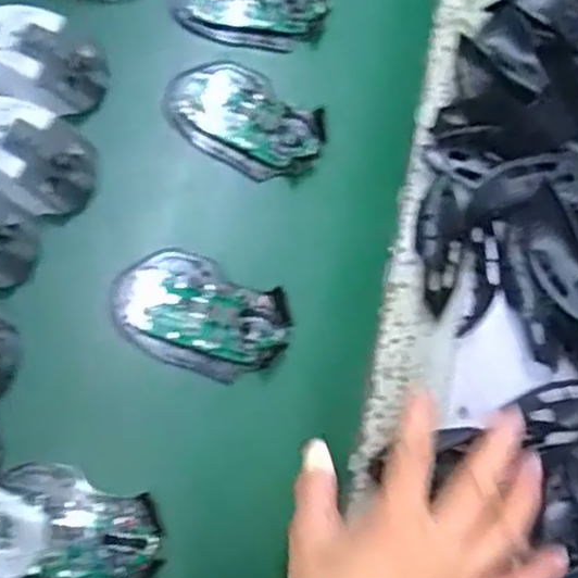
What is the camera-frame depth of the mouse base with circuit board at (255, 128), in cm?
55.2
